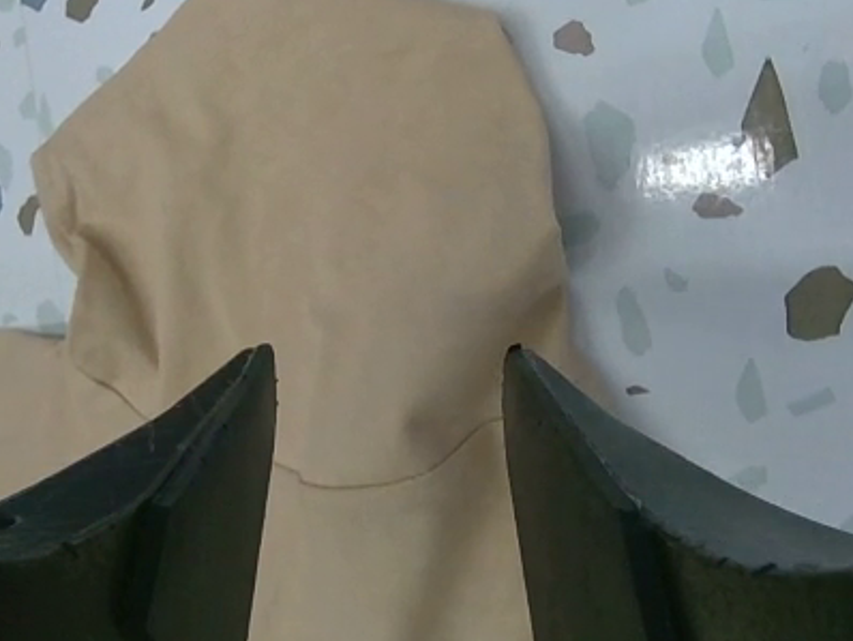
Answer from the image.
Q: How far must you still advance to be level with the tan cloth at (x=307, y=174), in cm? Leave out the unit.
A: 10.5
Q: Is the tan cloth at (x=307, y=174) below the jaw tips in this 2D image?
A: no
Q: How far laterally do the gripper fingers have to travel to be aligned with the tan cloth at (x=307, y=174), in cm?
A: left: 2.5
